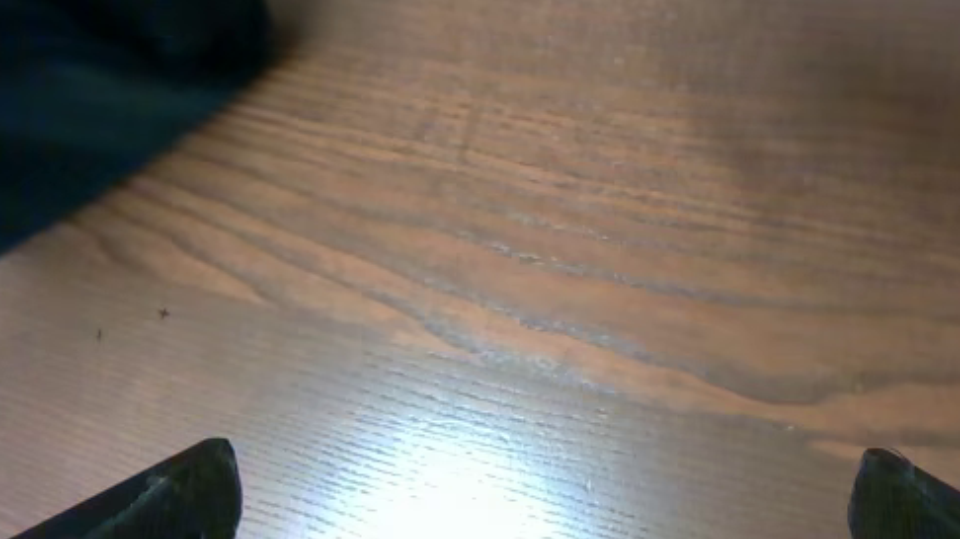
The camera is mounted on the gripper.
In the wrist camera's image, what's the vertical gap between the black fabric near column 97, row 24 and the gripper's pointing direction (inches)? Roughly is fine. Spell it out.
Up two inches.
How far ahead of your fingertips is the black fabric, counting only the way the gripper faces (inches)? Roughly is fine. Spell it out.
Ten inches.
Where does the black fabric sit, left or right, with respect to the gripper?
Left.
